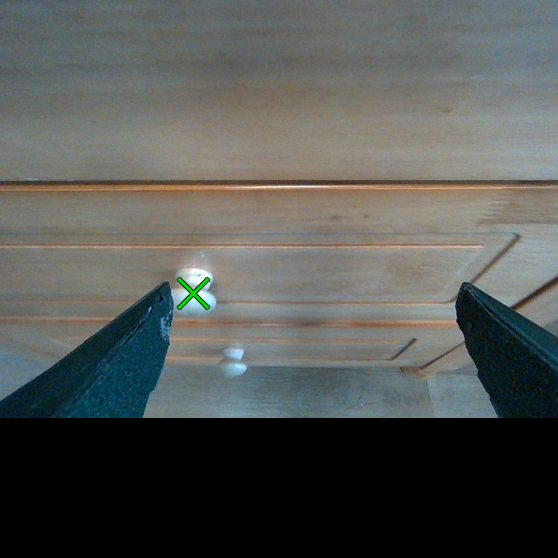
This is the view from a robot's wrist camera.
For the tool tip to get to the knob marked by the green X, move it 4.8 cm to the left, 4.4 cm down and 4.6 cm forward.
